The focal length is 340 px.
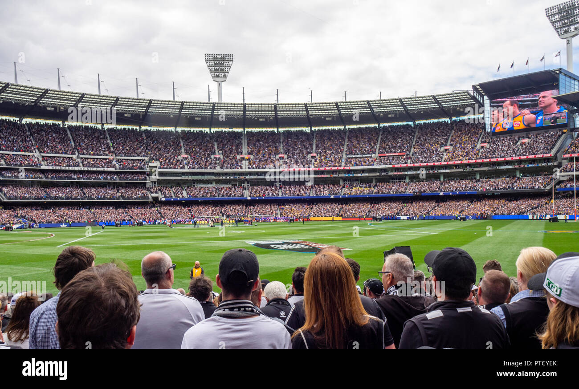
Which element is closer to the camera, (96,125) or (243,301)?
(243,301)

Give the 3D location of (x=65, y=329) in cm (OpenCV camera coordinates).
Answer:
(-143, 86, 216)

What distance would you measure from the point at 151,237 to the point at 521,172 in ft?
228

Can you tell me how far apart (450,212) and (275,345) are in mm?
68316

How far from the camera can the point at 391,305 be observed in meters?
4.73

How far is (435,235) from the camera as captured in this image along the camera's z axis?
31.9 meters

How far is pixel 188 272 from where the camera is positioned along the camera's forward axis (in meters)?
17.0

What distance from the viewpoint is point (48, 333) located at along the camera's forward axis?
11.3ft

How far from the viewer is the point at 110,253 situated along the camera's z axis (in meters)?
23.6

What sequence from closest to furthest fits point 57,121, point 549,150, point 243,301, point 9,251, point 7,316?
point 243,301 → point 7,316 → point 9,251 → point 549,150 → point 57,121

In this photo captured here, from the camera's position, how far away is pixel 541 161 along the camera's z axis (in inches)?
2515

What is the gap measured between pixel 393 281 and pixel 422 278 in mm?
2044

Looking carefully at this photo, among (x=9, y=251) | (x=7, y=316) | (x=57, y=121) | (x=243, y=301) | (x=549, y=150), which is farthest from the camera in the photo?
(x=57, y=121)

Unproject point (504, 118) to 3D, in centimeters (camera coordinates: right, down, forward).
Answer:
(4318, -1535, 6788)

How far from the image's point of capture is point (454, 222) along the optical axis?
169 ft

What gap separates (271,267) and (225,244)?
37.0 ft

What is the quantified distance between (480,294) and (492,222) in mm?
52746

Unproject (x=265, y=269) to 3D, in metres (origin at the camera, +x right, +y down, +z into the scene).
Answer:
(-1.23, 3.82, 17.09)

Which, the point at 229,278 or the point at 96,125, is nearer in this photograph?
the point at 229,278

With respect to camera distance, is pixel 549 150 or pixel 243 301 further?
pixel 549 150

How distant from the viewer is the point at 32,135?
226ft

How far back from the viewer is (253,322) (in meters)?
2.82

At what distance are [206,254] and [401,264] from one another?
18.9 m
